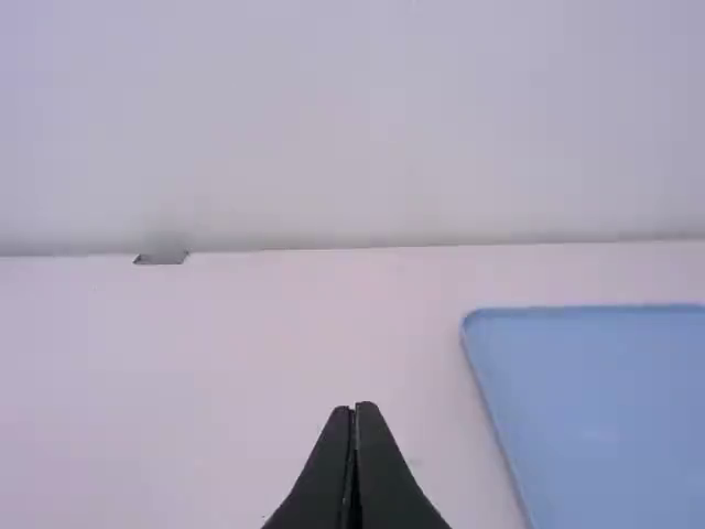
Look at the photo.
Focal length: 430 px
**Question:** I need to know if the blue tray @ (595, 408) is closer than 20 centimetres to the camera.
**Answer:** nope

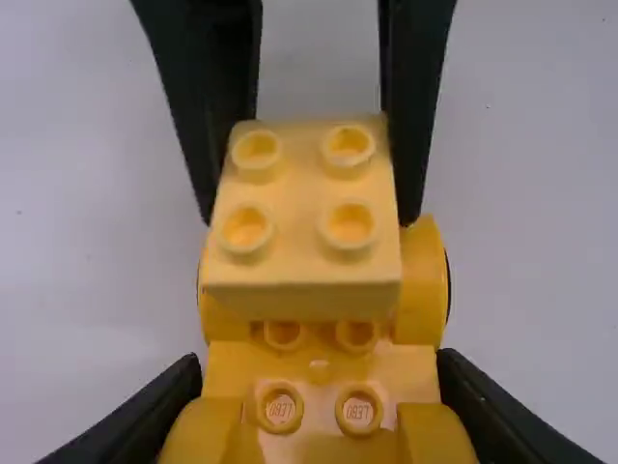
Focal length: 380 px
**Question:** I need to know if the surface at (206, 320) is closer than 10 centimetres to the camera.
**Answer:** yep

